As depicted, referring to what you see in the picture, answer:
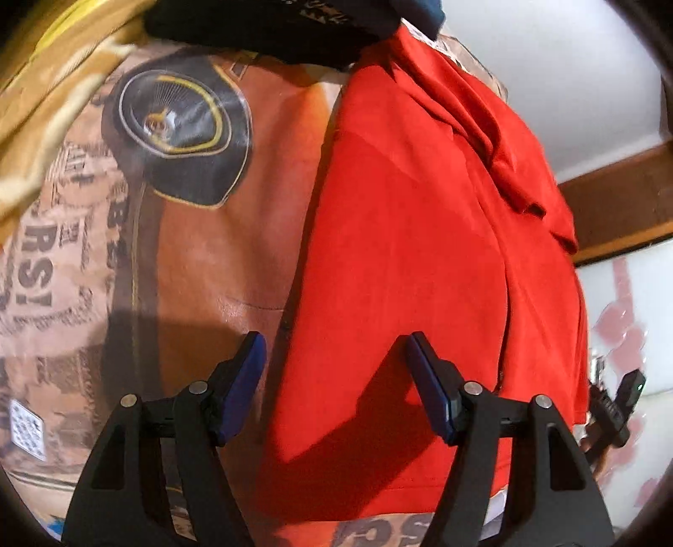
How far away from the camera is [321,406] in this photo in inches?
3.81

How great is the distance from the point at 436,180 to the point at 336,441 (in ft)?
0.519

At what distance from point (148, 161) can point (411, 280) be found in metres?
0.179

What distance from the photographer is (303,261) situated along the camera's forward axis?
14.5cm

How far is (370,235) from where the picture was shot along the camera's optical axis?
12.7 centimetres

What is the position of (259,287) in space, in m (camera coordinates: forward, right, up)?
(0.134, -0.041, -0.008)

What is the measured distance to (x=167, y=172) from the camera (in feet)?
0.427

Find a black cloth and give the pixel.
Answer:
[269,25]

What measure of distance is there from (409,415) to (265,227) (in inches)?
4.89

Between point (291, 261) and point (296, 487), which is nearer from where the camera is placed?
point (296, 487)

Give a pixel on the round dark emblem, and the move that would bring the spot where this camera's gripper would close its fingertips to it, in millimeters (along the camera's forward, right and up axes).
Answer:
(181, 134), offset (5, -107, 130)

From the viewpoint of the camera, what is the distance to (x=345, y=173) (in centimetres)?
13.8

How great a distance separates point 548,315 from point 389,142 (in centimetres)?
19.5

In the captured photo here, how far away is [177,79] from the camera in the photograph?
5.04 inches

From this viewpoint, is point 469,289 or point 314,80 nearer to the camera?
point 469,289

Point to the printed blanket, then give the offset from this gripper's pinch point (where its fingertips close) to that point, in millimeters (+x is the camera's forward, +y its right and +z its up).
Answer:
(202, 260), offset (-4, -73, 41)

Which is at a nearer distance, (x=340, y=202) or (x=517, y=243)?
(x=340, y=202)

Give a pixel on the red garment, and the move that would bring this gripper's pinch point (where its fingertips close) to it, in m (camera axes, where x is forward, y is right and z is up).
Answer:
[412, 260], offset (-0.001, 0.039, 0.041)

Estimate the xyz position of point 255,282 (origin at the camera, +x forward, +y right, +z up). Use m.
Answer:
(0.133, -0.044, -0.006)

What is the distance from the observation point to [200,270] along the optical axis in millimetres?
125

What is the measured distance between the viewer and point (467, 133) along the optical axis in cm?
21.2
